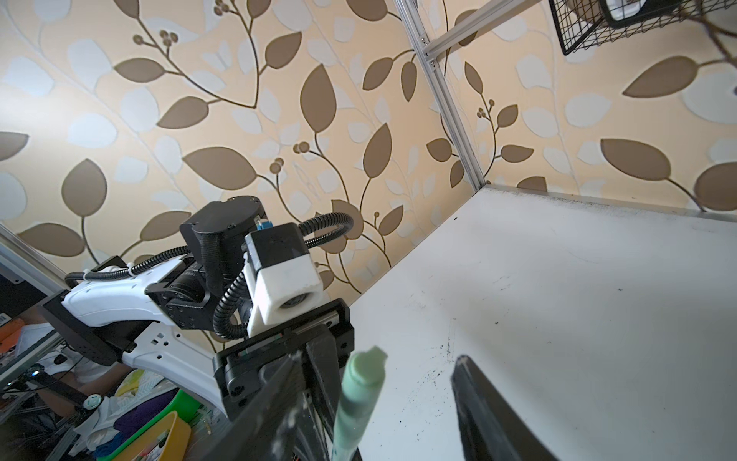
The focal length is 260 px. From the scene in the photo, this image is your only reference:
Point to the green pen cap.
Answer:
(361, 383)

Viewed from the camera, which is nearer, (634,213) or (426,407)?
(426,407)

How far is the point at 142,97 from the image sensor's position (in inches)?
21.81

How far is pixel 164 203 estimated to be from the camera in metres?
0.608

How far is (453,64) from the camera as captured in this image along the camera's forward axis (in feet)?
2.312

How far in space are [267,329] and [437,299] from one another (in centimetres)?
45.9

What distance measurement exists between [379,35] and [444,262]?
0.600 meters

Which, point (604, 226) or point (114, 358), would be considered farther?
point (604, 226)

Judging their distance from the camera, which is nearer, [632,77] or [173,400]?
[632,77]

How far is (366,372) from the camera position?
0.077 metres

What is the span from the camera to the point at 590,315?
397 millimetres

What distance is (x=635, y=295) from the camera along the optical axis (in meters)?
0.384

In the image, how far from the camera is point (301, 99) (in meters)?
0.666

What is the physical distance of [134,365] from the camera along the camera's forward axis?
380 mm

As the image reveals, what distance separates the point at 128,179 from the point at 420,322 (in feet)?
2.347

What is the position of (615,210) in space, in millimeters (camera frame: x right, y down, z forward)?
(470, -25, 513)

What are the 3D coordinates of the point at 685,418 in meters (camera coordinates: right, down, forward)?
(0.326, 0.194, 0.273)

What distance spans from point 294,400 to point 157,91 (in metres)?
0.731
